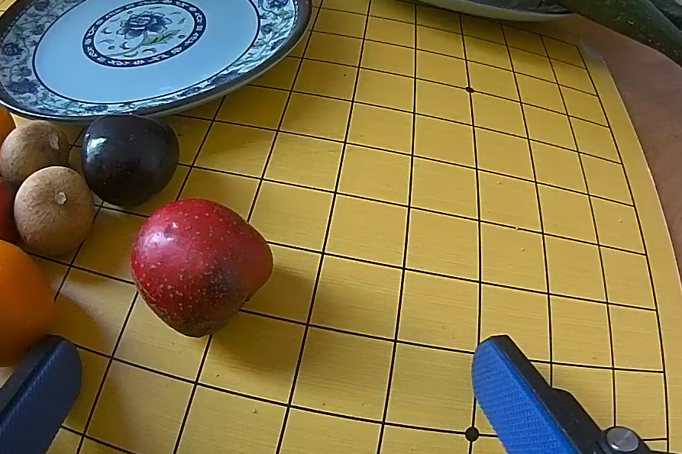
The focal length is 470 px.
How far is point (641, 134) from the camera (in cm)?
17.4
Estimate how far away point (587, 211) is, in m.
0.143
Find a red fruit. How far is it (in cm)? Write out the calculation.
Pixel: (198, 259)
Opposite edges: (150, 216), (240, 306)
Size in the image = √((240 − 150)² + (306 − 216)²) = 127 px
Actual size ≈ 2.9 cm
Depth = focal length × actual size ÷ size in the image = 470 × 2.9 ÷ 127 = 10.7 cm
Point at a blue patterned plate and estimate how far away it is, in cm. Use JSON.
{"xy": [147, 29], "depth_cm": 19.6}
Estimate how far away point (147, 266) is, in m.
0.103
